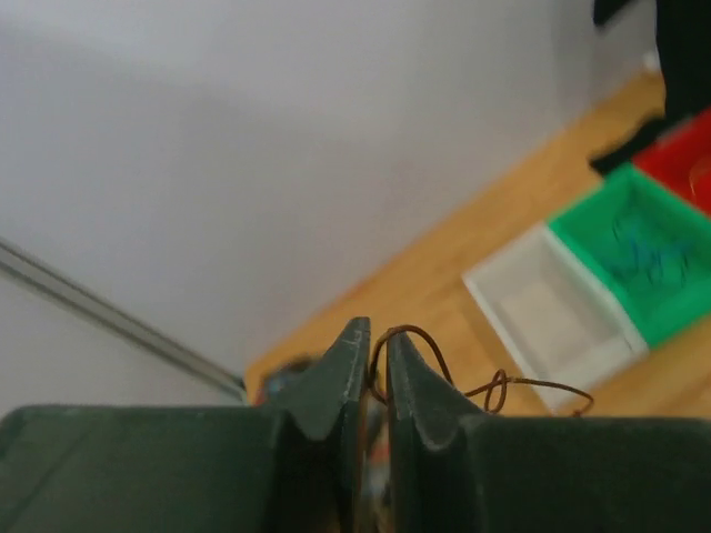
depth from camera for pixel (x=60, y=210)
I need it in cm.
61.1 cm.
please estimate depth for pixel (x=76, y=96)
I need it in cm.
54.2 cm.
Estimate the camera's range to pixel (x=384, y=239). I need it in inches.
31.1 in.
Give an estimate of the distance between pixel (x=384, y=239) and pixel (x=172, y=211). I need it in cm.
32.4 cm.
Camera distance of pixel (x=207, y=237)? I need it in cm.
69.3 cm.
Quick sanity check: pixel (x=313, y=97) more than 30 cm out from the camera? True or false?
True.
